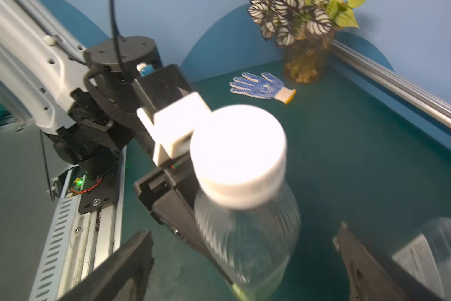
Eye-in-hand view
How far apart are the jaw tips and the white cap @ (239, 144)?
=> 2.0 inches
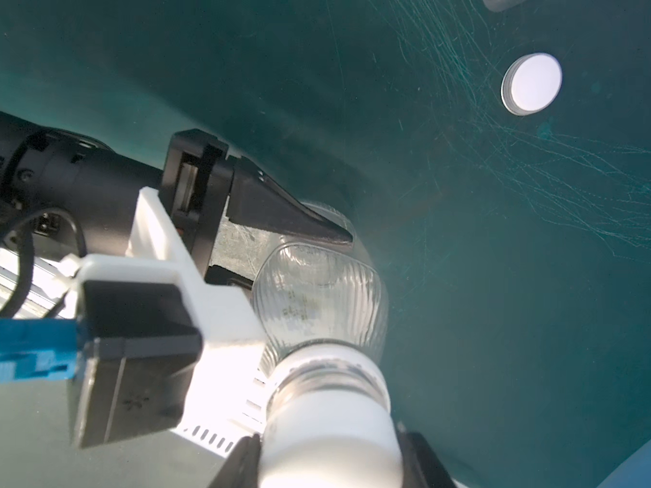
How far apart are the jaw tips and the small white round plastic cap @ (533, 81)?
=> 11.7 inches
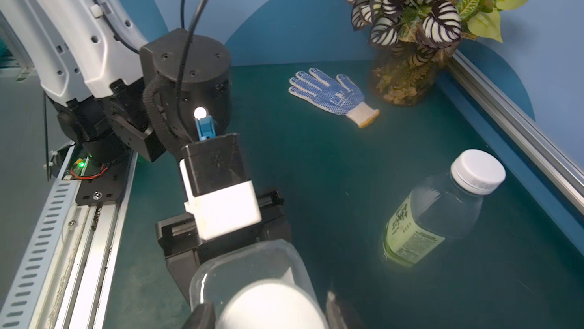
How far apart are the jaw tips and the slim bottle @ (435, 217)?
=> 10.8 inches
